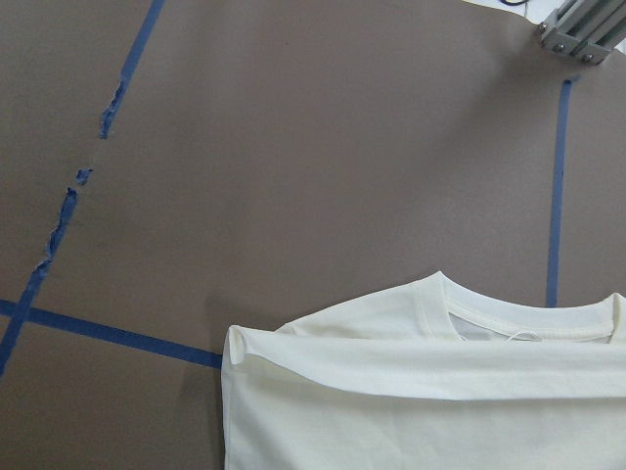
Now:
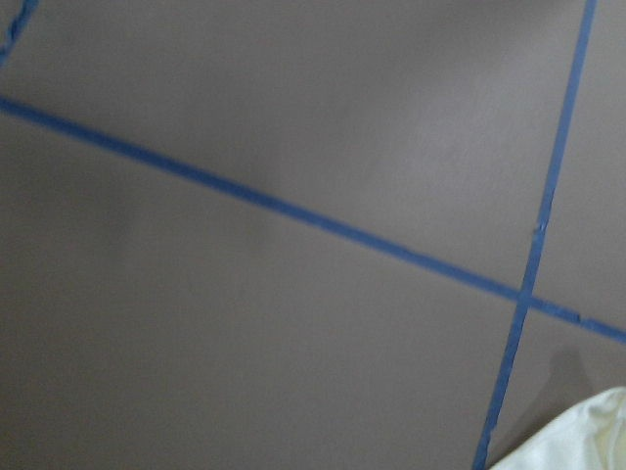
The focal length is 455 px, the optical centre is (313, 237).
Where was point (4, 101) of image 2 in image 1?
[46, 322]
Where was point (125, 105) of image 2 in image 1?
[153, 309]
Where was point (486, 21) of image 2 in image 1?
[465, 176]
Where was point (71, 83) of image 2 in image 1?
[105, 296]
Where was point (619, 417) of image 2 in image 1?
out of view
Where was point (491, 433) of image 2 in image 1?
out of view
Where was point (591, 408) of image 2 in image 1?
out of view
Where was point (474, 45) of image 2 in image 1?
[458, 200]
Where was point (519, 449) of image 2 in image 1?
out of view
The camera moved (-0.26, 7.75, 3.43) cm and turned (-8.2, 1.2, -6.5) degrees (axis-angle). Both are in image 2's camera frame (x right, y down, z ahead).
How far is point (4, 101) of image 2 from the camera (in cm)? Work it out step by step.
In image 1: (46, 322)
Lens distortion: small
With the camera's turn undone = (46, 322) rotated by (8.2, -1.2, 6.5) degrees = (32, 226)
Parallax in y = 226 - 101 = 125 px
Pixels from centre = 226 - 237 = -11 px
Depth = (focal length * move down - pixels from centre * move ahead) / parallax = (455 * 7.75 - (-11) * 3.43) / 125 = (3526.25 - (-37.73)) / 125 = 3563.98 / 125 = 28.5 cm
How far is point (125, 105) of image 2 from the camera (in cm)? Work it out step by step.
In image 1: (153, 309)
Lens distortion: small
With the camera's turn undone = (153, 309) rotated by (8.2, -1.2, 6.5) degrees = (140, 225)
Parallax in y = 225 - 105 = 120 px
Pixels from centre = 225 - 237 = -12 px
Depth = (focal length * move down - pixels from centre * move ahead) / parallax = (455 * 7.75 - (-12) * 3.43) / 120 = (3526.25 - (-41.16)) / 120 = 3567.41 / 120 = 29.7 cm
